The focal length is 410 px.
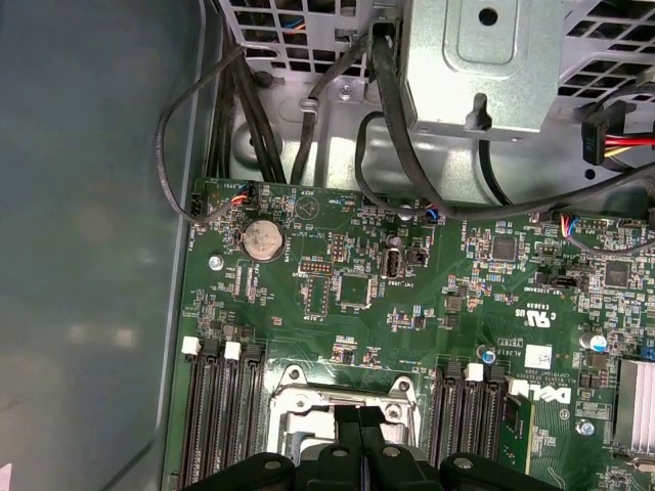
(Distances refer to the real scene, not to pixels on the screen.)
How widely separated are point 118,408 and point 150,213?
82mm

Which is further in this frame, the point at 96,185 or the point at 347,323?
the point at 347,323

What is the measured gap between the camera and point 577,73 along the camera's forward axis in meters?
0.189

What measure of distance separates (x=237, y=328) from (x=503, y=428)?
13.9cm

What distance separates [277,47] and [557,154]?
0.159m

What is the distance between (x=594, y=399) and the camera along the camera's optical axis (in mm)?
203

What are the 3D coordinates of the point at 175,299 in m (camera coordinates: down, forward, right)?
(0.024, 0.207, -0.077)

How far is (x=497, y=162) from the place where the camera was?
22.1 cm

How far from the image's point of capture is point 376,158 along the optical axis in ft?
0.733

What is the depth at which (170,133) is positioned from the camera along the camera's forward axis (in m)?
0.183

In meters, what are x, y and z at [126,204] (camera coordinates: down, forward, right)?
(-0.018, 0.155, -0.077)

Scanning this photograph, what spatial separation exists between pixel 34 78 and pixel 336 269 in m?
0.143

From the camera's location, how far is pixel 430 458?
200 mm

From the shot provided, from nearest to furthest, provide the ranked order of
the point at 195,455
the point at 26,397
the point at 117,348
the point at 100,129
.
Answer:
the point at 26,397 → the point at 100,129 → the point at 117,348 → the point at 195,455

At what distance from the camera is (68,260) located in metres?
0.124

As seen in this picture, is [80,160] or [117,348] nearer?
[80,160]

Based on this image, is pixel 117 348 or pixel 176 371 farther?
pixel 176 371

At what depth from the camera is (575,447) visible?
20.2 centimetres

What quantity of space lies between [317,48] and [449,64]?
0.087 metres

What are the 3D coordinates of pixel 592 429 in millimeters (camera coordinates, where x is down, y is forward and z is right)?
(89, 201, 134)

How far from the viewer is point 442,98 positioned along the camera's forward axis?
5.01 inches

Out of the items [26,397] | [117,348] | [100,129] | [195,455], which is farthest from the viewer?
[195,455]

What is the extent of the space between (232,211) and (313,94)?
0.255 ft
